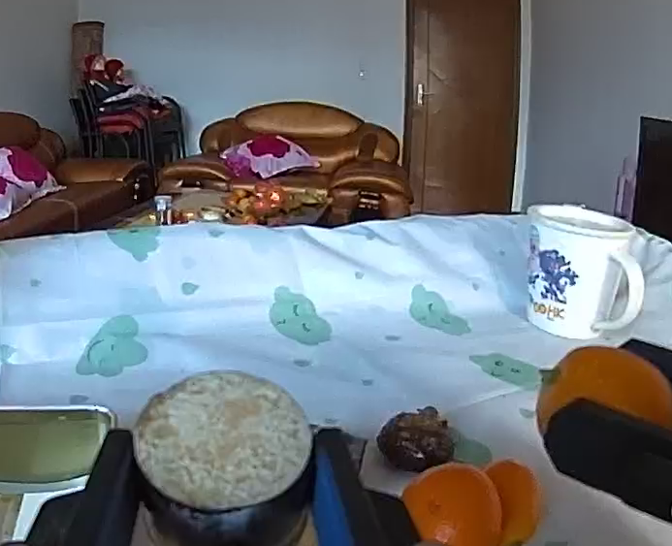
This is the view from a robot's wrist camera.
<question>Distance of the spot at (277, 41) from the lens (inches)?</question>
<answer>165.3 in</answer>
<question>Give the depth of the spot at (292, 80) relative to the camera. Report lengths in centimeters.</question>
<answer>427.2 cm</answer>
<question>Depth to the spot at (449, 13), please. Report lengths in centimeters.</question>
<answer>411.7 cm</answer>
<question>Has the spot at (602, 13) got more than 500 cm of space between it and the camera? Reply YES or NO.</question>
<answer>NO</answer>
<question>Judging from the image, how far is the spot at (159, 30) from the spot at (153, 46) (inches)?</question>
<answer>5.2 in</answer>
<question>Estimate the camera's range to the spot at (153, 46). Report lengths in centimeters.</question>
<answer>423.7 cm</answer>
